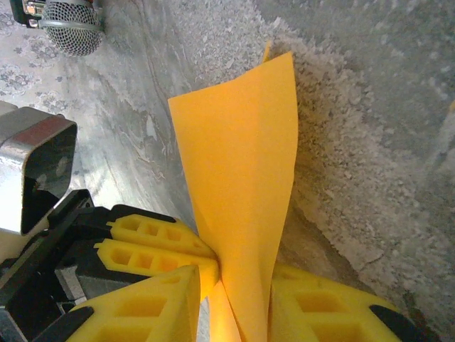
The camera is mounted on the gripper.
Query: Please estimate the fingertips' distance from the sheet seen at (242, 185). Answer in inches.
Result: 1.5 in
